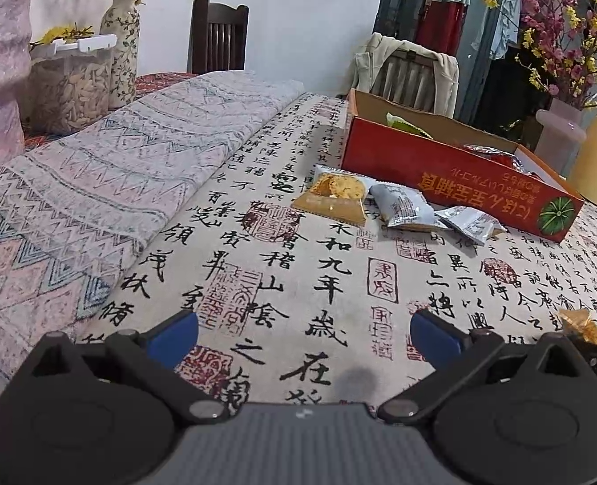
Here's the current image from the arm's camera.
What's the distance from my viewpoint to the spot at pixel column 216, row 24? 90.2 cm
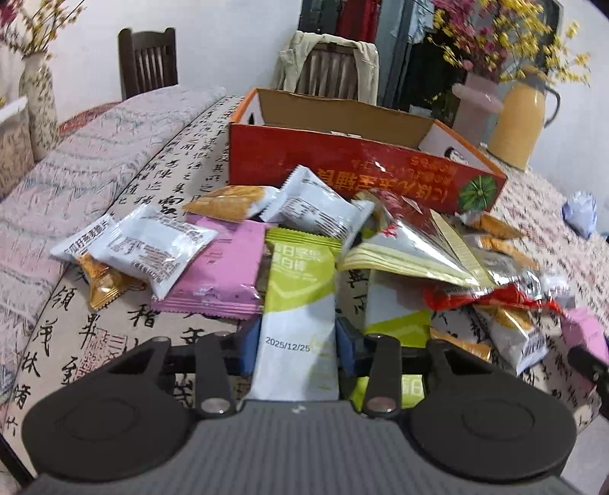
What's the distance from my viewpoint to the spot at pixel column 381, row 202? 21.5 cm
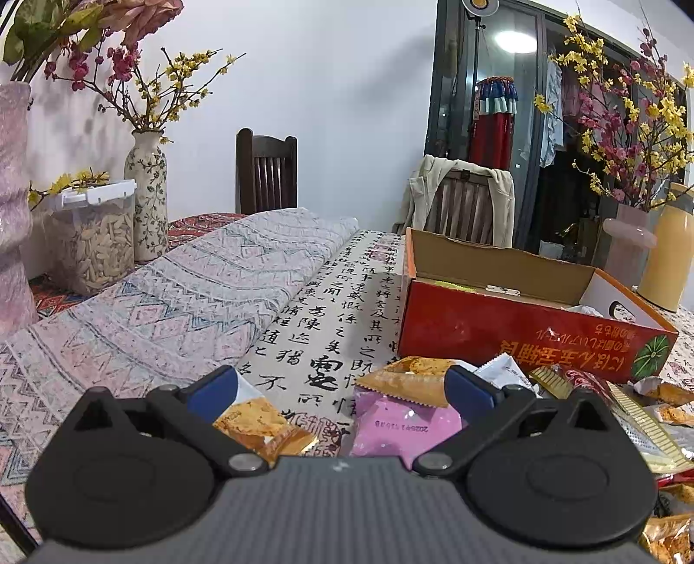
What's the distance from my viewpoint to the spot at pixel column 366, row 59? 160.4 cm
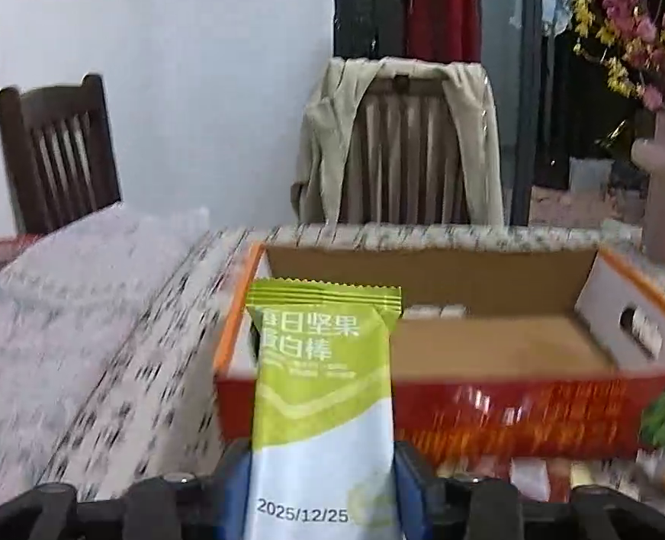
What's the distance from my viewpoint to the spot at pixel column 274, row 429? 14.6 cm
